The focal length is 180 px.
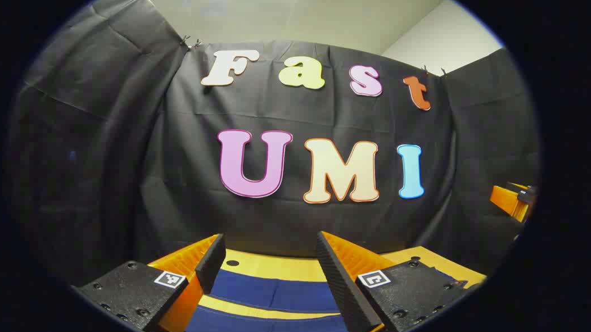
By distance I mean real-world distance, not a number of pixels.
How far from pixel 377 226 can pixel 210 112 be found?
3.100 ft

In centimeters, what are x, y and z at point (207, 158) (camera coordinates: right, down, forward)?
(-36.2, -3.5, 68.2)

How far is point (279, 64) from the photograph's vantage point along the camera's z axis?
0.76 m

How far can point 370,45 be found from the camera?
1306 millimetres

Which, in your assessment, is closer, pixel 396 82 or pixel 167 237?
pixel 167 237

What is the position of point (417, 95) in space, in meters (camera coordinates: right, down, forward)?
(0.703, -0.430, 0.766)

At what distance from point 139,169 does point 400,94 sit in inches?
53.69

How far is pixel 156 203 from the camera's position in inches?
25.45

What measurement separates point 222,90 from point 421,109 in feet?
3.37

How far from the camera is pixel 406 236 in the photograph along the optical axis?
70.9cm

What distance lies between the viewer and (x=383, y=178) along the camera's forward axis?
724mm

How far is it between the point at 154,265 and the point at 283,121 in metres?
0.72

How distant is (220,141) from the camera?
69.2 centimetres

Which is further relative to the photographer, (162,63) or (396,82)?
(396,82)

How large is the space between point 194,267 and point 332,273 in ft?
0.27

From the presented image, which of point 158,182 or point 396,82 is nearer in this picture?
point 158,182

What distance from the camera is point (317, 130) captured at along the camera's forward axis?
72.7 centimetres

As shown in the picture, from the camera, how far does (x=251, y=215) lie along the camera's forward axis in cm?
69.3

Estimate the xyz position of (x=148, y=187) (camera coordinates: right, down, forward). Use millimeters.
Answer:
(-675, 124, 629)

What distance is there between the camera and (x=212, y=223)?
27.47 inches

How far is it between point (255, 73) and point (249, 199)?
661 mm
